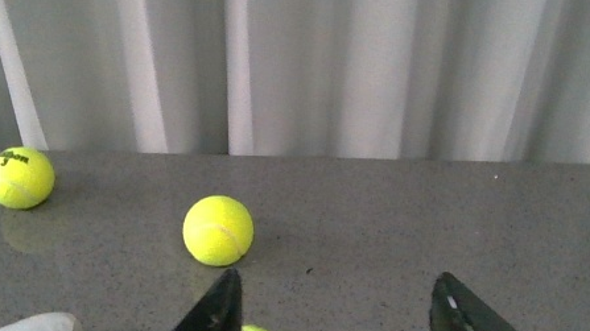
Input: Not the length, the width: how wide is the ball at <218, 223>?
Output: About 6.6 centimeters.
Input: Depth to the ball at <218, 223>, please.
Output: About 48.7 centimeters.
